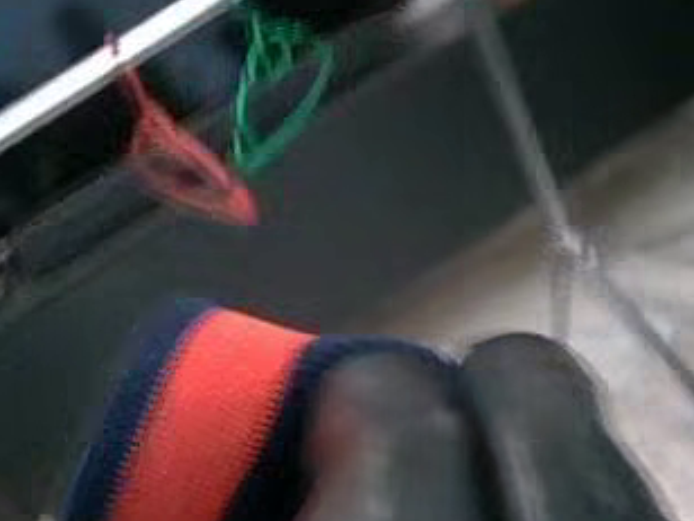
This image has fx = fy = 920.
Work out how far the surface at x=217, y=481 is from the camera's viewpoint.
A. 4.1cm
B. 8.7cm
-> B. 8.7cm
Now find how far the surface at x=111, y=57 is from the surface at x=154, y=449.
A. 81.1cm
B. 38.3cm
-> A. 81.1cm
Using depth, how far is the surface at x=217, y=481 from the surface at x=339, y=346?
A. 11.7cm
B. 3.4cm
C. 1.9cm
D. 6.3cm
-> C. 1.9cm
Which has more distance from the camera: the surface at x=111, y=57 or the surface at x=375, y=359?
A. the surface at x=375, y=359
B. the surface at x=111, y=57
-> B. the surface at x=111, y=57
